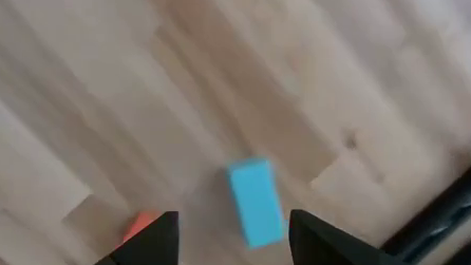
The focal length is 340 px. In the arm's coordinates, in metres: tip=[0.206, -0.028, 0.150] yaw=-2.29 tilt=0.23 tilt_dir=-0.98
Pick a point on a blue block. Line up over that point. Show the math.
Blue block: at (249, 173)
Where the gripper would land: (207, 160)
Gap right in the picture ~ 0.029 m
Gap up in the picture ~ -0.007 m
Picture right, in the arm's axes = (cos(yaw), sin(yaw)) = (cos(-2.29), sin(-2.29)) = (-0.659, -0.752)
Picture up, in the arm's axes = (-sin(yaw), cos(yaw)) = (0.752, -0.659)
Move = gap right * picture right + gap up * picture up = 0.029 * (-0.659, -0.752) + (-0.007) * (0.752, -0.659) = (-0.024, -0.017) m
New position = tip + move = (0.206, -0.028) + (-0.024, -0.017) = (0.182, -0.045) m
Length of the move = sqrt((-0.024)**2 + (-0.017)**2) = 0.029 m
Lined up to begin with (within 0.02 m)? 0.029 >= 0.02, so no
